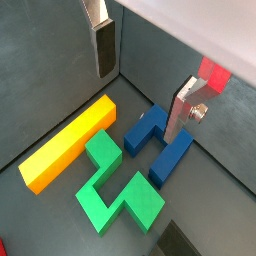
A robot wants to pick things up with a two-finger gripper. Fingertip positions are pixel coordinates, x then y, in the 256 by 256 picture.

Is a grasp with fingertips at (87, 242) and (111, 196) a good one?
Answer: Yes

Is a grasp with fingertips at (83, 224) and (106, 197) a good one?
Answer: Yes

